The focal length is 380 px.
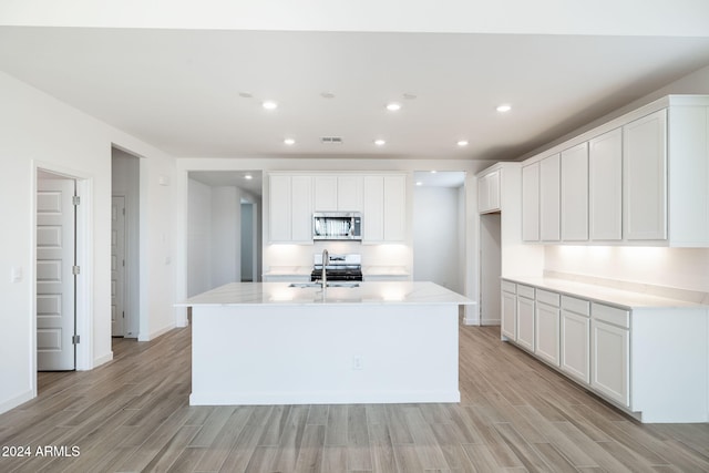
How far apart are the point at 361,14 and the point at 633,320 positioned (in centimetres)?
291

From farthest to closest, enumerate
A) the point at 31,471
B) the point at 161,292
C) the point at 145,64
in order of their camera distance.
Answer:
the point at 161,292, the point at 145,64, the point at 31,471

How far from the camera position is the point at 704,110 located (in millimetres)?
2807

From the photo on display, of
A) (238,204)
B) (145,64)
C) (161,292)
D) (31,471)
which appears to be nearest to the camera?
(31,471)

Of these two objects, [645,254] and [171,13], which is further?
[645,254]

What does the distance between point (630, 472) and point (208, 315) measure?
3118 millimetres

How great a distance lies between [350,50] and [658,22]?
1995mm

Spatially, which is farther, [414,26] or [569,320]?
[569,320]

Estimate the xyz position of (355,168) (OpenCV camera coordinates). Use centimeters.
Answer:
(1, -109, 620)

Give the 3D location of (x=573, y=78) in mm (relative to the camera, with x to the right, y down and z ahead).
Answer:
(1752, -1269, 3076)

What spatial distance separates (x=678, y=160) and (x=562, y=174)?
139 centimetres

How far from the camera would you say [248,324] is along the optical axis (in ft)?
10.7

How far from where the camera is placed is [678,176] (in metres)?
2.82

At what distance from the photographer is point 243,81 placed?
3.16 m

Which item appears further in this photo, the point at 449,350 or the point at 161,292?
the point at 161,292

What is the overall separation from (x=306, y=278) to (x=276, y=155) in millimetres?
1953

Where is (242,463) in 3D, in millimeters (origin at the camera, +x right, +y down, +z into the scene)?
(-696, 1405, 2377)

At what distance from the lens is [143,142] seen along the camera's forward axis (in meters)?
5.20

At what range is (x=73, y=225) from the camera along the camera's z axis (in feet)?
13.4

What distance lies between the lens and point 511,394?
11.3 feet

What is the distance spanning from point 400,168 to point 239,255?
5.18 meters

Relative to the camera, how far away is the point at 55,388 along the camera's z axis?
3619 millimetres

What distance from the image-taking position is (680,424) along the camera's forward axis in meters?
2.85
